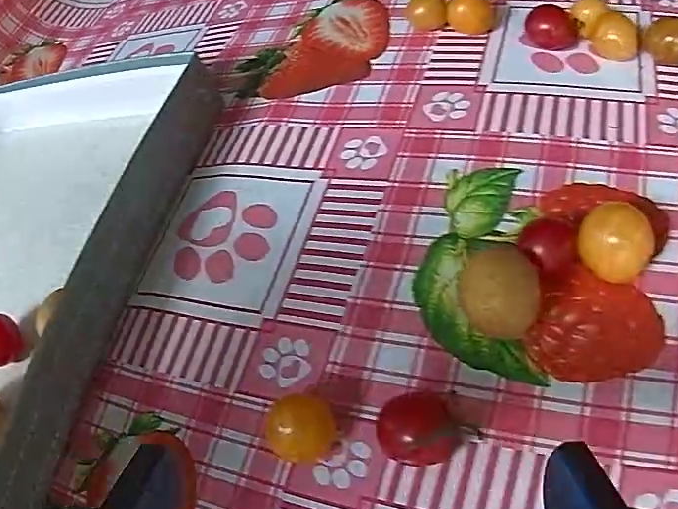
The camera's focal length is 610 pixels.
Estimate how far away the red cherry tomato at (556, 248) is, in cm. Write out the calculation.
True span ≈ 1.8 cm
Edge pixels: (531, 221), (571, 265)
Span in pixels = sqrt((571 - 531)^2 + (265 - 221)^2) = 59 px
Distance = focal length * true span / span in pixels = 610 * 1.8 / 59 = 18.6 cm
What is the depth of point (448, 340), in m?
0.19
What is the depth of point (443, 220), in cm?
21.4
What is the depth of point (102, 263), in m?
0.22
